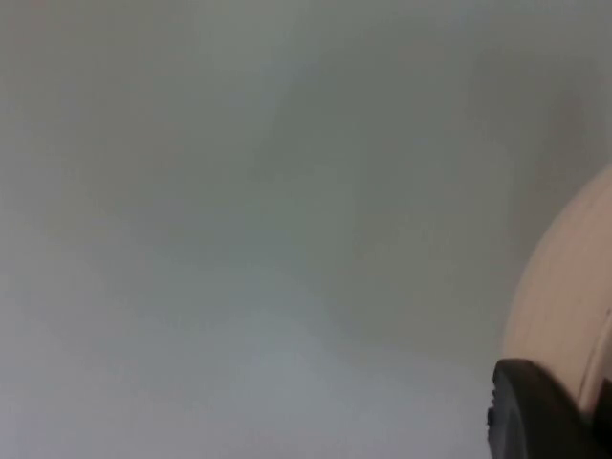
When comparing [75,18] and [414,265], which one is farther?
[414,265]

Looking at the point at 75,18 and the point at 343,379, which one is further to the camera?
the point at 343,379

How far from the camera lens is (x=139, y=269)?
8.57 inches

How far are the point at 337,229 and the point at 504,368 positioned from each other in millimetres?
125

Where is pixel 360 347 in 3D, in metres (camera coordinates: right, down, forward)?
(0.020, 0.044, 0.239)

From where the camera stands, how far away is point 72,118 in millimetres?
208

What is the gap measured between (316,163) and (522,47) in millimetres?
97

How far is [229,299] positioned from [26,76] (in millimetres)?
106

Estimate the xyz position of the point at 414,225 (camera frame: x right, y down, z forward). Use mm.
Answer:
(43, -6, 239)

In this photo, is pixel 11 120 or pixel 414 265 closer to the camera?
pixel 11 120

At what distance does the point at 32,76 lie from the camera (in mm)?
204

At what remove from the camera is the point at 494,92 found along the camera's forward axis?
0.24 m

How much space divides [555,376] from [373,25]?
6.39 inches

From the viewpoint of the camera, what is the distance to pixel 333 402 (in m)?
0.24

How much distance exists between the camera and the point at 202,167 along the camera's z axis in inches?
8.62

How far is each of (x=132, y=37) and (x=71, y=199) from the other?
0.06m

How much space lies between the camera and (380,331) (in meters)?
0.24

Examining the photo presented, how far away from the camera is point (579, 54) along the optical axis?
0.24 m

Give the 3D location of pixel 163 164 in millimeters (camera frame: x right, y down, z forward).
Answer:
(-54, -28, 216)

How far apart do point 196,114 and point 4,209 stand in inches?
2.94

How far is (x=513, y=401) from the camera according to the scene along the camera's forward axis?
4.05 inches
